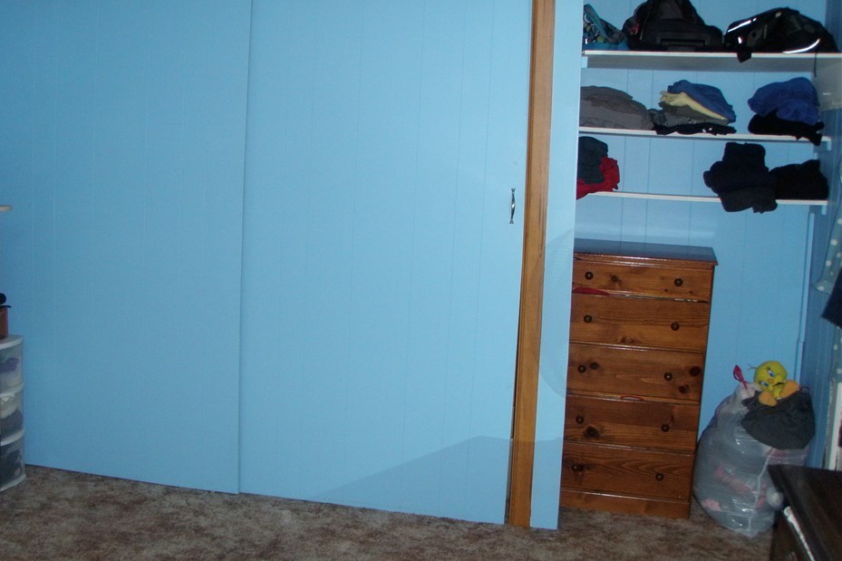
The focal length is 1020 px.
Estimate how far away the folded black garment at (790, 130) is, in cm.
404.2
